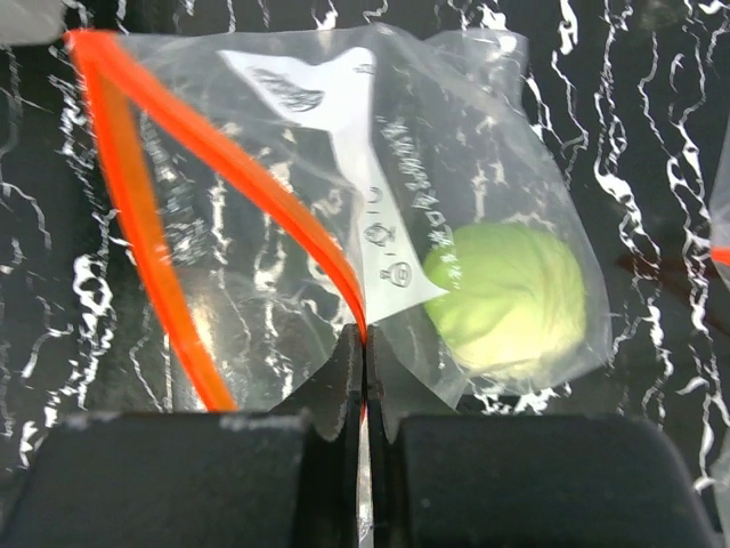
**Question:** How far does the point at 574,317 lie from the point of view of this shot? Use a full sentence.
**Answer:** Along the camera's viewing axis, the point at 574,317 is 32.6 centimetres out.

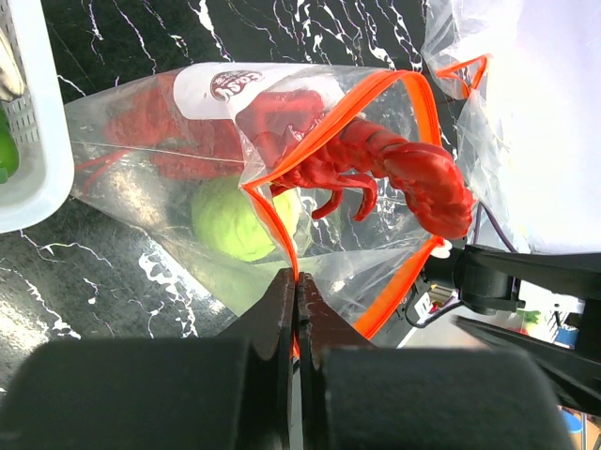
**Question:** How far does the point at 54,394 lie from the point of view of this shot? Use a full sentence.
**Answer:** Along the camera's viewing axis, the point at 54,394 is 3.1 centimetres out.

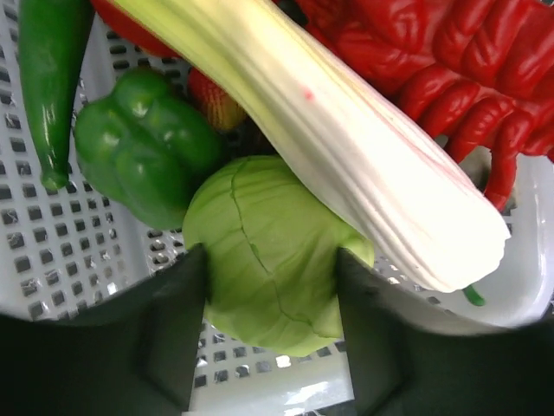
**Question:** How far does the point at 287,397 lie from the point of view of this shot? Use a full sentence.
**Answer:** Along the camera's viewing axis, the point at 287,397 is 17.2 centimetres out.

